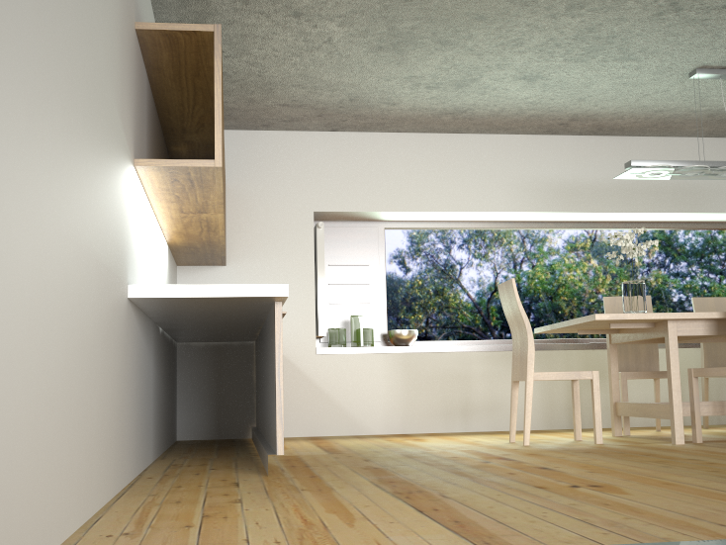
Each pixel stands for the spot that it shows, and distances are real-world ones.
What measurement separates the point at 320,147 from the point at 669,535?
5412 mm

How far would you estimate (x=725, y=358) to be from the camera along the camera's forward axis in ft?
22.3

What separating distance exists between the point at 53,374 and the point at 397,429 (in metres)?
5.07

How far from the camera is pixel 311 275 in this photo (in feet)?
22.9

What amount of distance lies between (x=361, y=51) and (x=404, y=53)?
0.90ft

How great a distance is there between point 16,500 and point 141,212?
2.59m

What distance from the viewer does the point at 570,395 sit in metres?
7.16

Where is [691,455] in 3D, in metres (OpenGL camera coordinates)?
(1.61, -0.90, -4.33)

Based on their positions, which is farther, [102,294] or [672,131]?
[672,131]

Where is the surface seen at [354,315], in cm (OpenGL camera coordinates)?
(-7, -36, -735)

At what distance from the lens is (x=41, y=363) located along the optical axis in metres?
1.91

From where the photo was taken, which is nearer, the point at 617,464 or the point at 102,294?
the point at 102,294

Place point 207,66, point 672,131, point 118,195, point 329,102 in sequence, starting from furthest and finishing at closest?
point 672,131 → point 329,102 → point 207,66 → point 118,195

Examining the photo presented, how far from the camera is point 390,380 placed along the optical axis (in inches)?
274

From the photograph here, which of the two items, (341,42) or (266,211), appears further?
(266,211)

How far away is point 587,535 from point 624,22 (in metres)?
3.84

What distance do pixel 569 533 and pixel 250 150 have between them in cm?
535

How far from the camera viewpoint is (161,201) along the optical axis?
4.52m

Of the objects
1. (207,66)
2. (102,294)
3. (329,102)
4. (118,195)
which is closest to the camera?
(102,294)

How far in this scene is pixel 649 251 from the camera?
25.9ft

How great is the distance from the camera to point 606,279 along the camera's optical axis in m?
7.79

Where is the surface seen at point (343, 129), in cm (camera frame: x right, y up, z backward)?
(-16, 116, -710)

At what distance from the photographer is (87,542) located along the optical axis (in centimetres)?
213
